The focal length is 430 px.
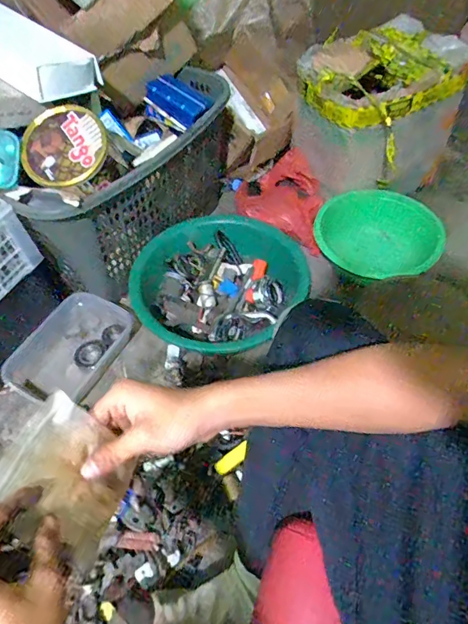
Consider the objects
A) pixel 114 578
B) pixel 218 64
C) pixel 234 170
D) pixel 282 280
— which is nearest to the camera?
pixel 114 578

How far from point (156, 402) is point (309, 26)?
126.4 centimetres

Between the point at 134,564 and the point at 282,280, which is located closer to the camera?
the point at 134,564

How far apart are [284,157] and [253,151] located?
3.27 inches

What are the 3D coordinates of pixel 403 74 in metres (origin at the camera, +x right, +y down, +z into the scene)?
(0.394, -0.552, 0.971)

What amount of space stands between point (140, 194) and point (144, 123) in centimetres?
22.7

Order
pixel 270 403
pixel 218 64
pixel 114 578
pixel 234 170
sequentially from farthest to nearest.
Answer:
pixel 218 64
pixel 234 170
pixel 114 578
pixel 270 403

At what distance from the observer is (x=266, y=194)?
1182mm

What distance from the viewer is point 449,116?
36.00 inches

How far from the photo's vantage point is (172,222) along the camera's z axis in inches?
36.86

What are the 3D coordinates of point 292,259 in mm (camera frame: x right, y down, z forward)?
(127, -117, 937)

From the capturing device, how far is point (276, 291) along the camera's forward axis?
35.93 inches

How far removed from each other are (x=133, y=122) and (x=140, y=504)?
0.777m

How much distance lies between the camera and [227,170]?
1138 millimetres

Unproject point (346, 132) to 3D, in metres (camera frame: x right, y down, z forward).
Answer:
(0.247, -0.395, 0.924)

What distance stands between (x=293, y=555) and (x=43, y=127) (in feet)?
2.434

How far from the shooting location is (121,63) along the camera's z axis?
864 mm

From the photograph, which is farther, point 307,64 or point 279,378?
point 307,64

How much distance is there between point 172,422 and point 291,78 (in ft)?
3.656

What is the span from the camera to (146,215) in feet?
2.839

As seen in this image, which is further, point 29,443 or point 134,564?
point 134,564

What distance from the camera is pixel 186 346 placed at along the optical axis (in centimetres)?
79.0

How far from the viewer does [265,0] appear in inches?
48.46
